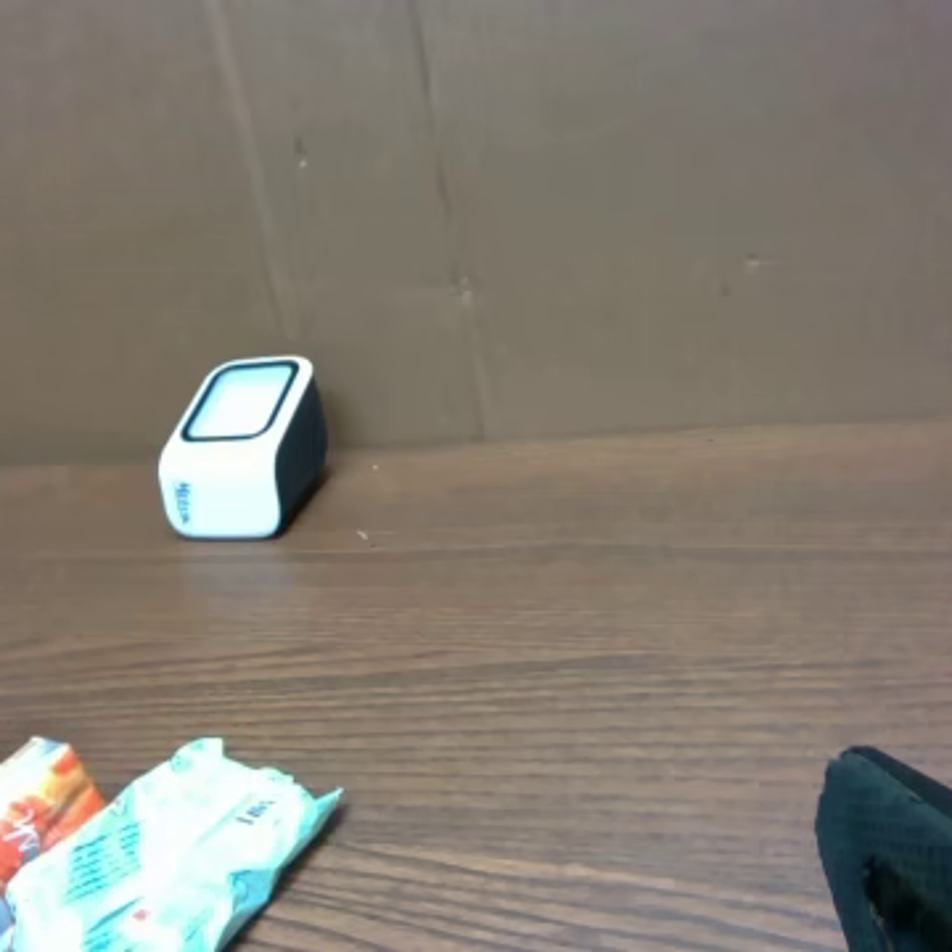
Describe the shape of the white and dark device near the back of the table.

It is a chunky block with rounded corners and a sloping top.

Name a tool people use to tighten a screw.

a screwdriver

Find the depth of the small orange packet at [30, 810]. (Unit: m)

Roughly 0.310 m.

Does the white scanner at [244, 442] fit in 0.071 m of space side to side? Return a boolean.

False

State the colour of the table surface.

brown

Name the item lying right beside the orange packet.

a pale teal packet

